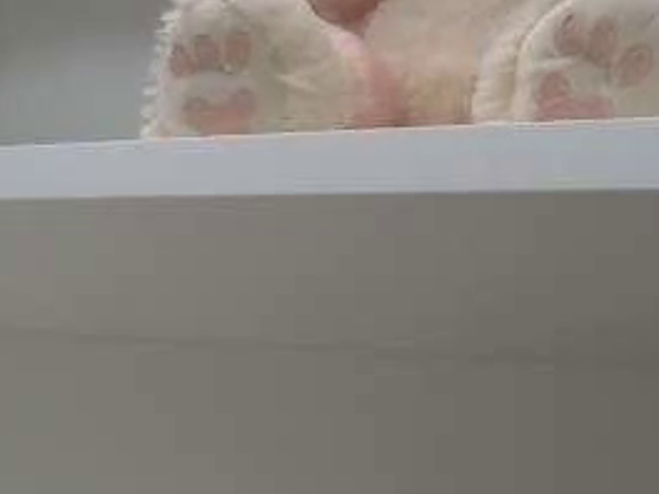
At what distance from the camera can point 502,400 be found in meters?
0.462

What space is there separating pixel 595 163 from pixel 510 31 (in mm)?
69

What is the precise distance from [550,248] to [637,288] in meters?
0.046

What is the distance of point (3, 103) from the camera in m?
0.681

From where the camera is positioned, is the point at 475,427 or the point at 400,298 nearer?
the point at 400,298

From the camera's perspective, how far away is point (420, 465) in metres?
0.472

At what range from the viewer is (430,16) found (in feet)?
1.218

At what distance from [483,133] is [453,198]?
0.018 metres

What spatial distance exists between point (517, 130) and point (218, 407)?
13.25 inches

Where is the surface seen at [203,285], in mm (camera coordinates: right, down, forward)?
(-50, 16, 397)

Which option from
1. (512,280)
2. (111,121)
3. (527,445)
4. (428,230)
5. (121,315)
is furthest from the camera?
(111,121)

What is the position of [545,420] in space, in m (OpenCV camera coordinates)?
(0.102, 0.082, 0.450)

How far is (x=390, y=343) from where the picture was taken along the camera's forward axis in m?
0.469

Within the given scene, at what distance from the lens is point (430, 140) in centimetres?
24.7

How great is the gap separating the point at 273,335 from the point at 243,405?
5.6 centimetres

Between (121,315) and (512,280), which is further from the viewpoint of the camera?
(121,315)

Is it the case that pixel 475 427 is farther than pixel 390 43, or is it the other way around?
pixel 475 427

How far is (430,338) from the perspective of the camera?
17.21 inches

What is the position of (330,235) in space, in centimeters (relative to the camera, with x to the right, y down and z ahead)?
(0.1, -0.3, 29.6)

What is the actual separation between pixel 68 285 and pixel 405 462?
18.0 cm

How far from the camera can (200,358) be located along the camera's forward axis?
549 millimetres

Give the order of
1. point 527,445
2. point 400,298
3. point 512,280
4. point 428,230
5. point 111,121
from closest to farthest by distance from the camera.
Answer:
1. point 428,230
2. point 512,280
3. point 400,298
4. point 527,445
5. point 111,121

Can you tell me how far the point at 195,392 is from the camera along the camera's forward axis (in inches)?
21.44
